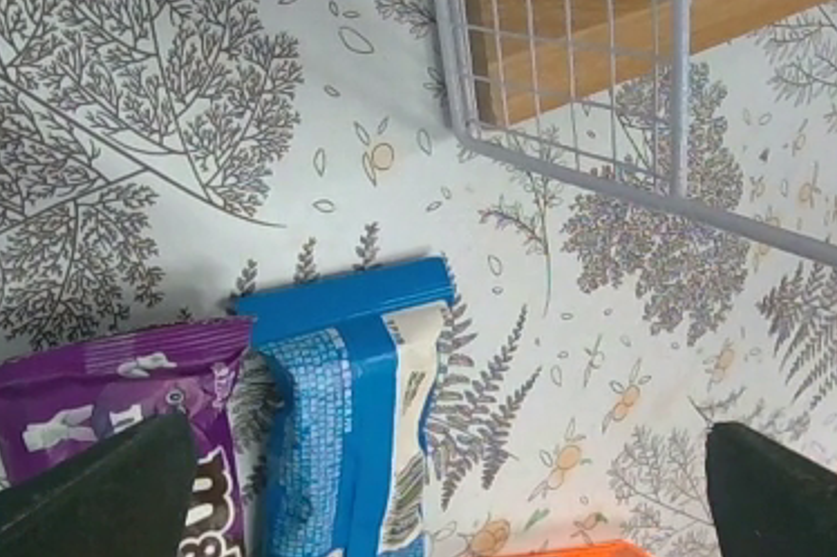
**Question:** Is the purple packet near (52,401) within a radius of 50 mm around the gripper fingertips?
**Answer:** no

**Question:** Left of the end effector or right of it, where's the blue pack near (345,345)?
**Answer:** left

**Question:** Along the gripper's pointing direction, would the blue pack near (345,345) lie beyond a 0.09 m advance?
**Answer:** no

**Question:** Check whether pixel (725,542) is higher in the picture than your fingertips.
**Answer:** no

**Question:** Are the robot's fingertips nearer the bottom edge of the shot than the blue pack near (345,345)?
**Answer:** yes

